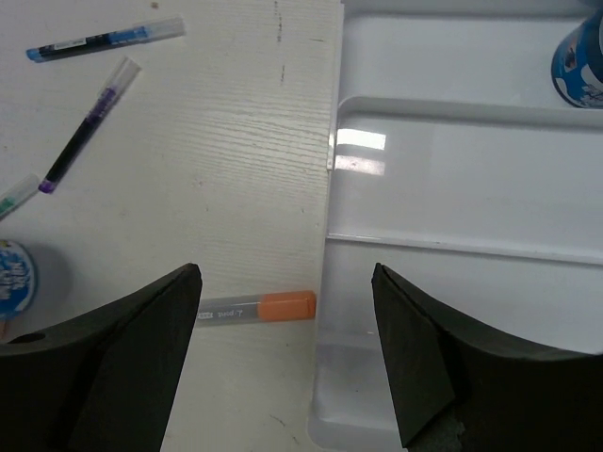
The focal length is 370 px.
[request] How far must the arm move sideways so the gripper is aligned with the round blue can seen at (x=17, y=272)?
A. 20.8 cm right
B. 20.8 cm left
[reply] B.
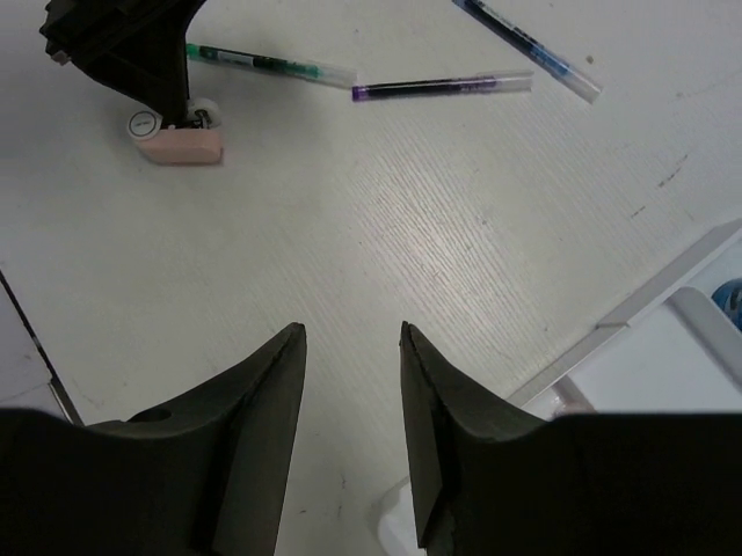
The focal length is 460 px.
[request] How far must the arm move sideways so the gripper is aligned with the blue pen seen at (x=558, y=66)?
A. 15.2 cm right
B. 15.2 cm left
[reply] A.
